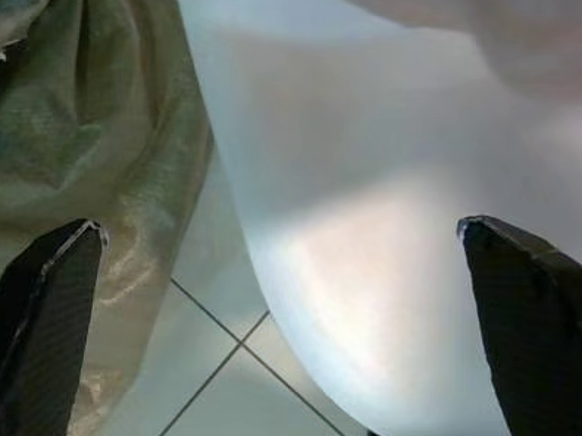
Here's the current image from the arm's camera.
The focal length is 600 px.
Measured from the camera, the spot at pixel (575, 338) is 3 in away.
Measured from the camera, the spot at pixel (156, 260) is 18 in away.
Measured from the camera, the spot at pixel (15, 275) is 3 in away.
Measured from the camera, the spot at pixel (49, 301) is 3 in away.
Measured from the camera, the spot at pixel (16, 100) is 12 in away.
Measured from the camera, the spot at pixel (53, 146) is 14 in away.
